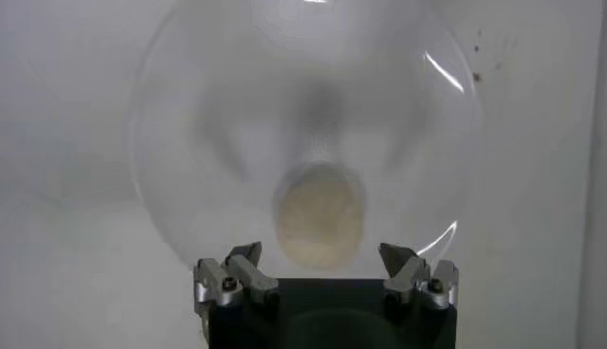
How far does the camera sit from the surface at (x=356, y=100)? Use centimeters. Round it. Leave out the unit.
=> 29
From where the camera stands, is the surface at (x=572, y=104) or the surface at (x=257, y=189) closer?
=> surface at (x=257, y=189)
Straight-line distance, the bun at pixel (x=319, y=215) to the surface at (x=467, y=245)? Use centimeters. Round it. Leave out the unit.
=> 16
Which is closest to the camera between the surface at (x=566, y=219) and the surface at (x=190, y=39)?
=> surface at (x=190, y=39)
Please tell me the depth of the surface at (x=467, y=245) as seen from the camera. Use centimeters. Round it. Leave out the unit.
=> 32
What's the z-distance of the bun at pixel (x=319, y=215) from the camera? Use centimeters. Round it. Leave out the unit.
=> 29
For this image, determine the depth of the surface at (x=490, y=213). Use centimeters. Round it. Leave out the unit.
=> 32
